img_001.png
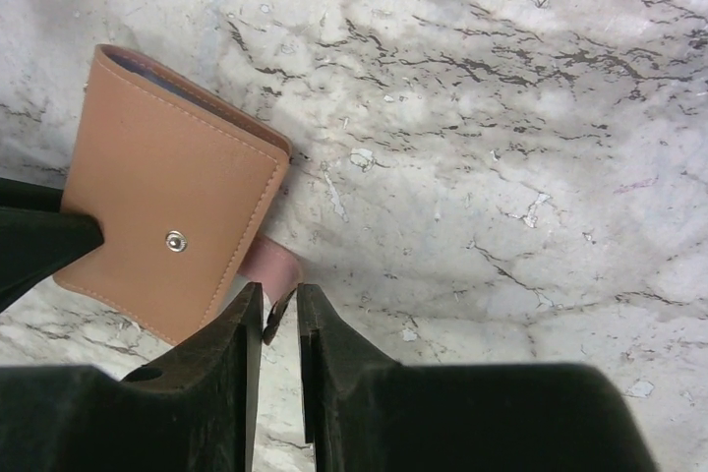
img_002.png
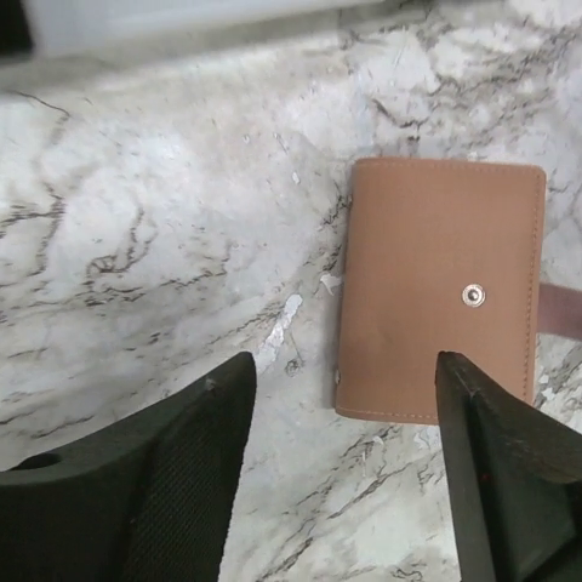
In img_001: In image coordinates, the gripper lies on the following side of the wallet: right.
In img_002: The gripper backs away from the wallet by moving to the left.
